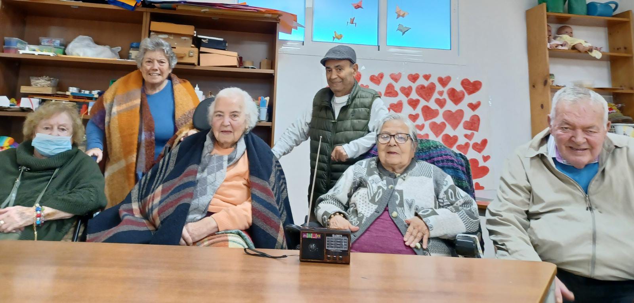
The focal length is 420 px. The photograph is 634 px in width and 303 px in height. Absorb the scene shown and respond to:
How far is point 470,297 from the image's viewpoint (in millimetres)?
912

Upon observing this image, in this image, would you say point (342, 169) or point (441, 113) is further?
point (441, 113)

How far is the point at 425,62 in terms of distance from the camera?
13.3ft

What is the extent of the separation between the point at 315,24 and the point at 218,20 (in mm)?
955

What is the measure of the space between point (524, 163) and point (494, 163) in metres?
2.39

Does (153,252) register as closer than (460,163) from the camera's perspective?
Yes

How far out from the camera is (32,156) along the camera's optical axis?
2064 millimetres

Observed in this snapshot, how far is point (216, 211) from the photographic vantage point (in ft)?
6.25

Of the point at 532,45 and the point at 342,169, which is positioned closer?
the point at 342,169

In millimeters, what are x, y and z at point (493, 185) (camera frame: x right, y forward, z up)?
(1685, 4016, -327)

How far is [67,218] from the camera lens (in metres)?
1.94

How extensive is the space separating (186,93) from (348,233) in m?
1.79

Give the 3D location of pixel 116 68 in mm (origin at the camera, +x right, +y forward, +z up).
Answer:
(-1665, 3498, 689)

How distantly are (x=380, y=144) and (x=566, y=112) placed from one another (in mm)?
803

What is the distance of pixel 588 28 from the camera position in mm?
4344

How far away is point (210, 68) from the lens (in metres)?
3.33

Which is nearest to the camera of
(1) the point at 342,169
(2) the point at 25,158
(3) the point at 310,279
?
(3) the point at 310,279

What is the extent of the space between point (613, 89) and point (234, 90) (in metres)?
3.81

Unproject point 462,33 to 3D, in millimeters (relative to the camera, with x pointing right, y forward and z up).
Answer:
(1429, 4148, 1160)

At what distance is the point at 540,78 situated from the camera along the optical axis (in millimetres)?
4062

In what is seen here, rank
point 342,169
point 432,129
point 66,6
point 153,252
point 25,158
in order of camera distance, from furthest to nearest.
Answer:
point 432,129 > point 66,6 > point 342,169 > point 25,158 > point 153,252

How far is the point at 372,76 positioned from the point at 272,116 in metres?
1.13

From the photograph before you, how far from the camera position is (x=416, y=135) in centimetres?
210
